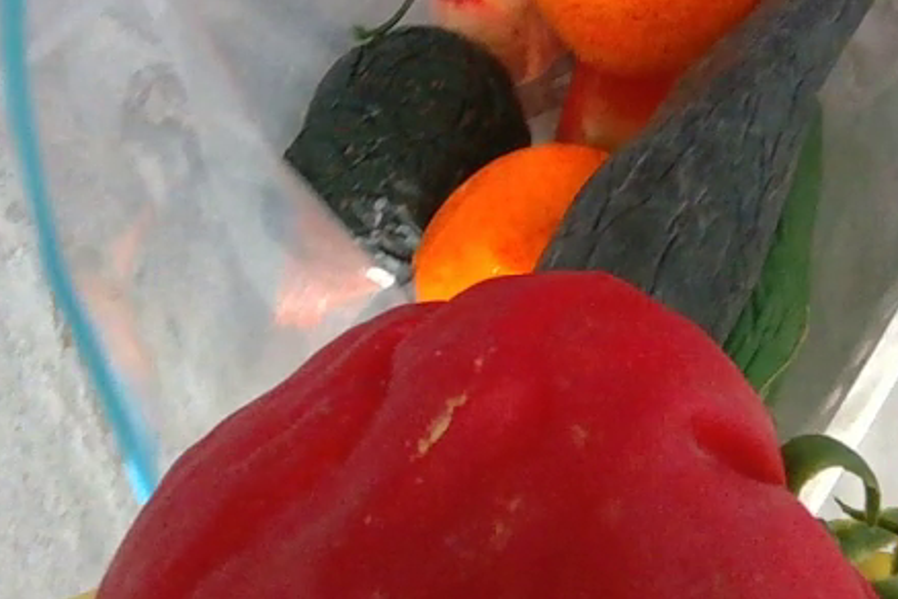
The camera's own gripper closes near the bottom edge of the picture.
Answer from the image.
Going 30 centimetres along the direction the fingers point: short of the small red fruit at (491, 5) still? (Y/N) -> N
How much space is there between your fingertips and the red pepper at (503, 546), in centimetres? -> 4.0 centimetres
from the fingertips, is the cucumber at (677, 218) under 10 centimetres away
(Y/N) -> Y
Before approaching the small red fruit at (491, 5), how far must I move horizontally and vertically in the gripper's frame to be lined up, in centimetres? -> left by 1.7 centimetres, then up by 5.0 centimetres
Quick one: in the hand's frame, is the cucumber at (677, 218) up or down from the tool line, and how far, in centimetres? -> up by 2.3 centimetres
